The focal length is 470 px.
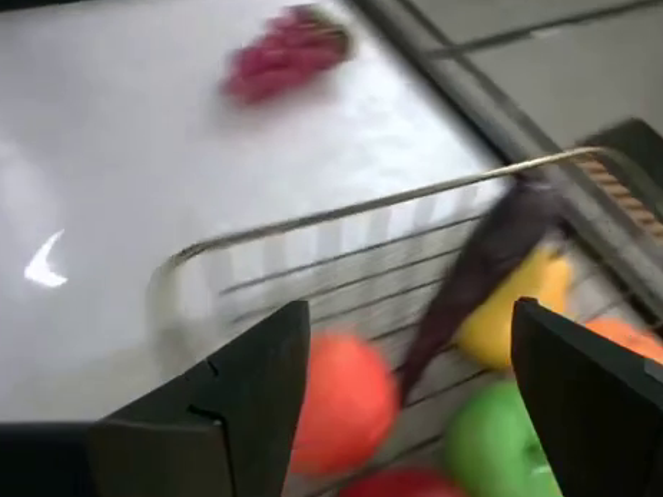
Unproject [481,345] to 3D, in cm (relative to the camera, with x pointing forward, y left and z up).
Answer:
(28.6, -9.5, -6.1)

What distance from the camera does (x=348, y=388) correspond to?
245mm

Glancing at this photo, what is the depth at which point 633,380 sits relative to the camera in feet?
0.210

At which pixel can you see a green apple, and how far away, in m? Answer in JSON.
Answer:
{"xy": [504, 438], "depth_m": 0.233}

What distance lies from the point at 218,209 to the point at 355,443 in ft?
0.696

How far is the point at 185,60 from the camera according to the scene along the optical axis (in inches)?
18.07

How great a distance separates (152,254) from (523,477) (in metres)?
0.277

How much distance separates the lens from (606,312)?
0.357 meters

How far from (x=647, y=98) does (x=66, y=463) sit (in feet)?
7.969

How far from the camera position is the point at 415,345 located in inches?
11.04

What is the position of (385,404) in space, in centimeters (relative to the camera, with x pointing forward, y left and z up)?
(24.4, -2.9, -8.2)

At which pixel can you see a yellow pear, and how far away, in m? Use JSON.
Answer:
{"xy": [494, 324], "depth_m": 0.278}

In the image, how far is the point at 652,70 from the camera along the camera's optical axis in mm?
2016

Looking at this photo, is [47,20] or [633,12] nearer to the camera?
[47,20]

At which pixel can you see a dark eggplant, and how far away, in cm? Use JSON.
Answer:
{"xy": [480, 271], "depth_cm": 25.4}

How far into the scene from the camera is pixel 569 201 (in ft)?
1.341

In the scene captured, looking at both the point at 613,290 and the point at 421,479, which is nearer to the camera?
the point at 421,479

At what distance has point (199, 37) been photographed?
0.479 metres

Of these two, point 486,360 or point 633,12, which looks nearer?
point 486,360

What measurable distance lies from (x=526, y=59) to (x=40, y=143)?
2029 millimetres
